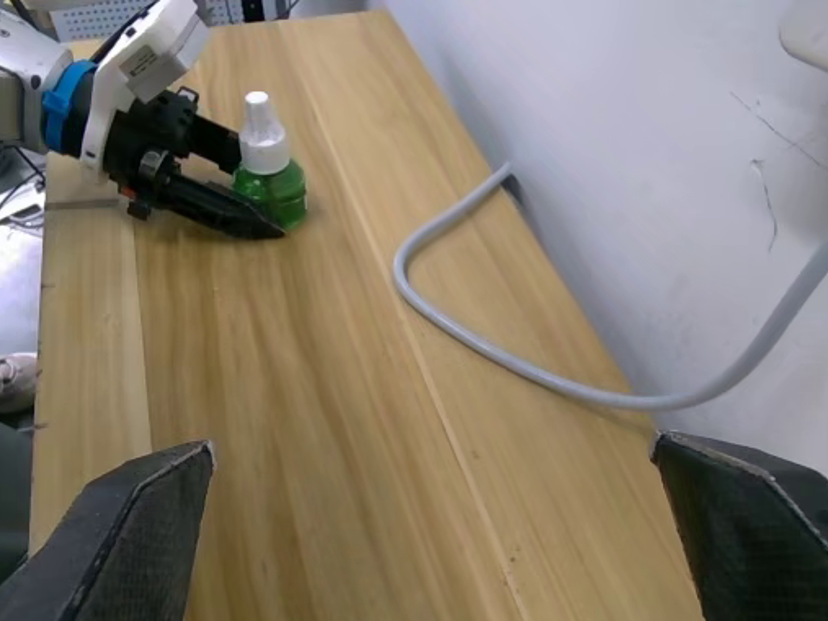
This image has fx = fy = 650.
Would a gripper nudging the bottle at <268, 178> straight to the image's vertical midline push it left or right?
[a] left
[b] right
[b]
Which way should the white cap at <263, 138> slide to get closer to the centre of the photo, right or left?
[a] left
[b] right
[b]
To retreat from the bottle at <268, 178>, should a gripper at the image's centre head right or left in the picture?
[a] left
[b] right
[b]
